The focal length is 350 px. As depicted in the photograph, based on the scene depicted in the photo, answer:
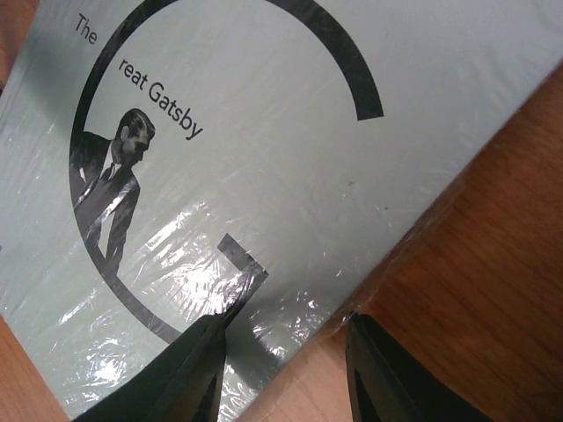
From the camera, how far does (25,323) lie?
130 millimetres

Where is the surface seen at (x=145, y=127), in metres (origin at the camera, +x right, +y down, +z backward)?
(-0.041, -0.025, -0.104)

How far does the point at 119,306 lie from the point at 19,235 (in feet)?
0.18

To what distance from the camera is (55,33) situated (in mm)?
119

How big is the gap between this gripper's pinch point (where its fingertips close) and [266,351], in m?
0.008

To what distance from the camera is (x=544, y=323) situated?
0.08m

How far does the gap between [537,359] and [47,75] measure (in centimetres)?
17.3

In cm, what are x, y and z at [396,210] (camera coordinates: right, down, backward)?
(2.5, 0.0, -7.6)

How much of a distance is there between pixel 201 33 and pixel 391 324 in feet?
0.32

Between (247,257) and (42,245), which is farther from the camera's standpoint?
(42,245)

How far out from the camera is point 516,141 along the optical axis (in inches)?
3.30

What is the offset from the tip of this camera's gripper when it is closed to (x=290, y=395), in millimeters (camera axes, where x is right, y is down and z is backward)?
(2, 25, -14)

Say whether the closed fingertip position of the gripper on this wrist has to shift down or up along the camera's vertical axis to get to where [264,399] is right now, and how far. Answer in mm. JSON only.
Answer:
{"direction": "down", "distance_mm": 28}

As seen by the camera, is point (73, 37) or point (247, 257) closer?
point (247, 257)

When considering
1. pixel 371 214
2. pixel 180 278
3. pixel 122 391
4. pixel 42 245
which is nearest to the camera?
pixel 122 391

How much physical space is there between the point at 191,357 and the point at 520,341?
0.08 meters

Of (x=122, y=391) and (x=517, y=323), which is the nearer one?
(x=122, y=391)

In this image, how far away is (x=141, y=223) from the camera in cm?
10.5

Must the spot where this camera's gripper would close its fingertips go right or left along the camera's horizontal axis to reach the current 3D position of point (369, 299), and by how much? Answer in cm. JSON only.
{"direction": "right", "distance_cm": 2.4}

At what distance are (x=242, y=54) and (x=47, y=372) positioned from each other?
0.13 metres

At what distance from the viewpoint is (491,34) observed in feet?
0.23

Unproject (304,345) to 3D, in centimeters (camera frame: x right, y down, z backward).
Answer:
(0.6, 3.4, -8.7)

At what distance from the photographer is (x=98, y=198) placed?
0.370 feet

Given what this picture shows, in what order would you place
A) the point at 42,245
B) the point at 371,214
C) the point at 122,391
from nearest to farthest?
the point at 122,391
the point at 371,214
the point at 42,245

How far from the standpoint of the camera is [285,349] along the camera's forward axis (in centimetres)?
8.8

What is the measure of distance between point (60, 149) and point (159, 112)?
0.05 metres

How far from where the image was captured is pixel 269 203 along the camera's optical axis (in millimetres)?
88
